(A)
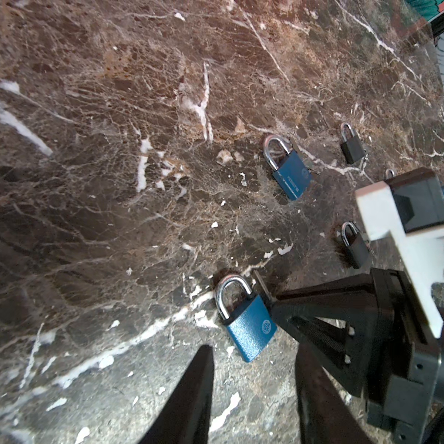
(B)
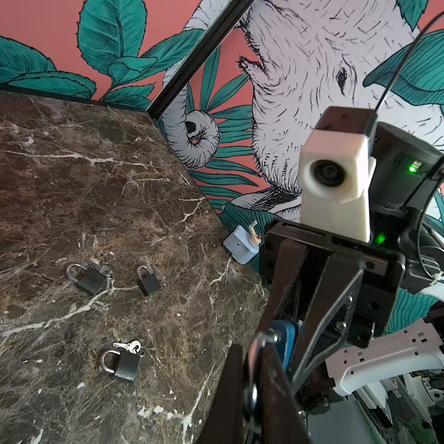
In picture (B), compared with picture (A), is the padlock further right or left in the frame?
Left
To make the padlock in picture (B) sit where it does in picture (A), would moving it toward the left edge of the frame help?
No
